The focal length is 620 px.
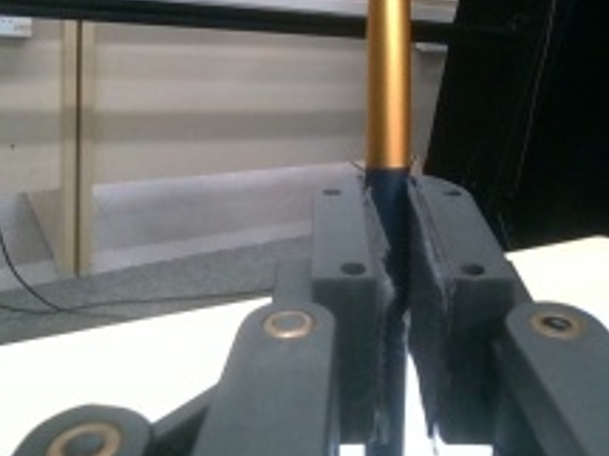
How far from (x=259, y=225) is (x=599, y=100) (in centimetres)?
103.0

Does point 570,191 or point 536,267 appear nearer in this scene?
point 536,267

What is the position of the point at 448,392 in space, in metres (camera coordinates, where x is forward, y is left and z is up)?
(0.081, -0.019, -0.021)

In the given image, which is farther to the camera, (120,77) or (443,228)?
(120,77)

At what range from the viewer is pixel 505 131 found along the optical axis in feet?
4.773

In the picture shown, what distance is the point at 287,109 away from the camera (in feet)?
5.346

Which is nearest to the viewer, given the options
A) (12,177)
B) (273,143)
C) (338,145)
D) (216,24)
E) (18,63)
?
(216,24)

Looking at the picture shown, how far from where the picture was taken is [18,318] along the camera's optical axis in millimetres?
1382

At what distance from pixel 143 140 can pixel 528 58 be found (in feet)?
3.011

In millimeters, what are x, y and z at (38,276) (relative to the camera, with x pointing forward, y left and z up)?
(1526, 645, -115)

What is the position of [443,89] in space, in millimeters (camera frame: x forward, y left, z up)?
(1350, -312, 312)

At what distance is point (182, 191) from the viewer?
1955 mm

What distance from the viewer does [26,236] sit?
1.655 m

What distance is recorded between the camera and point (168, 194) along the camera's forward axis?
6.339 feet

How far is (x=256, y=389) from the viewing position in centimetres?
6.2

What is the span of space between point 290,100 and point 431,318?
1.577m

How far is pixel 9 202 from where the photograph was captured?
170.2cm

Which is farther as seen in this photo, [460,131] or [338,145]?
[338,145]

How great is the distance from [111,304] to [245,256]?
0.423 meters

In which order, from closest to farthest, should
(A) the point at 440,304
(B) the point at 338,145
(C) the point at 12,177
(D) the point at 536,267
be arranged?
1. (A) the point at 440,304
2. (D) the point at 536,267
3. (C) the point at 12,177
4. (B) the point at 338,145

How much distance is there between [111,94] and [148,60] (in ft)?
0.361

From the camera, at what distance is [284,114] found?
1.636 meters

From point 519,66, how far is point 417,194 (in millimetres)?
1427
